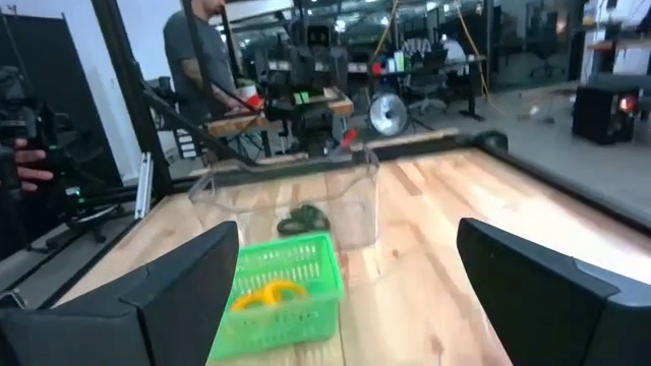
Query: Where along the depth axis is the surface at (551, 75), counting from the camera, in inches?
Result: 190.1
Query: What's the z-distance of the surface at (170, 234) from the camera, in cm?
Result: 57.0
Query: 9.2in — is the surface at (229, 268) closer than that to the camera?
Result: Yep
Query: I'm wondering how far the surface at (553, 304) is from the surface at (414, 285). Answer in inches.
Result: 12.2
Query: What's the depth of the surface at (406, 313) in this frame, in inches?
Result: 12.8
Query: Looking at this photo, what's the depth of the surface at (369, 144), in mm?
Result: 896
